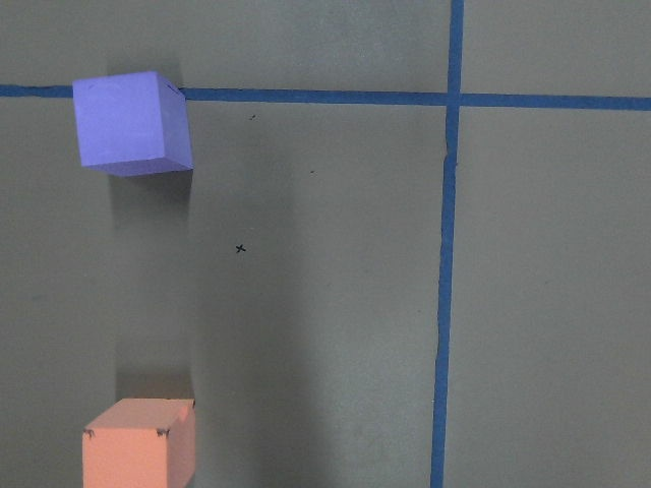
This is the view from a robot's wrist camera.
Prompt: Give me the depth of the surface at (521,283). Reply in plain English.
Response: The distance between the lens and the surface at (521,283) is 0.37 metres.

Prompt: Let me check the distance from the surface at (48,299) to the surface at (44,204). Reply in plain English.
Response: The direct distance between the surface at (48,299) and the surface at (44,204) works out to 0.08 metres.

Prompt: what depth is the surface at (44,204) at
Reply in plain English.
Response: The distance from the camera to the surface at (44,204) is 0.39 metres.

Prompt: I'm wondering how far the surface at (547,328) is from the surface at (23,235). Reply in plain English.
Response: Between the surface at (23,235) and the surface at (547,328), the distance is 0.43 metres.

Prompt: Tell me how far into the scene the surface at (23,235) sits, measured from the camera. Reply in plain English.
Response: From the viewpoint of this photo, the surface at (23,235) is 0.39 metres away.

